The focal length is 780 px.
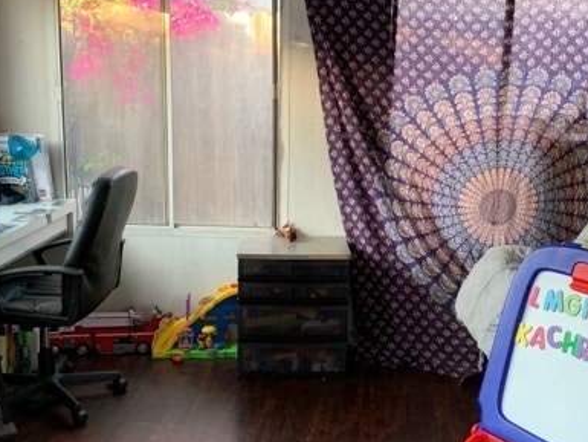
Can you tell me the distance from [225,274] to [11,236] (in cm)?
123

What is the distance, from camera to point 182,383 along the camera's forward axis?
388 centimetres

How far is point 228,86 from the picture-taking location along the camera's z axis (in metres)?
4.20

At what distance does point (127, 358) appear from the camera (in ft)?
13.8

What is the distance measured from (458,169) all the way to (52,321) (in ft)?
6.85

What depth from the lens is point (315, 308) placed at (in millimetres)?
3899

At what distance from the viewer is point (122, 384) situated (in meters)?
3.76

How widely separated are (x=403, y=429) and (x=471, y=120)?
1572 millimetres

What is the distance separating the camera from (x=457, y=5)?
385cm

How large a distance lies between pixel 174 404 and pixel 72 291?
2.44ft

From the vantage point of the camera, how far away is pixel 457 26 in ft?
12.7

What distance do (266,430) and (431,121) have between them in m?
1.73

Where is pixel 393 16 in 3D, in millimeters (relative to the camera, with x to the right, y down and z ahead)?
(502, -1033, 3887)

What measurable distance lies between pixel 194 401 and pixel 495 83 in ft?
7.05

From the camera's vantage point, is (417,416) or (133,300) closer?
(417,416)

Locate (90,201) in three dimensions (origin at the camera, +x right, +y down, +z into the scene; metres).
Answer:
(-0.85, -0.08, 3.29)

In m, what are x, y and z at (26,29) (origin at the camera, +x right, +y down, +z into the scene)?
(-1.44, -1.03, 4.25)

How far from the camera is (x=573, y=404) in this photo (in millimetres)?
2237

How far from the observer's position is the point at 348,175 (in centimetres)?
404

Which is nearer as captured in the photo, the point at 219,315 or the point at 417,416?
the point at 417,416
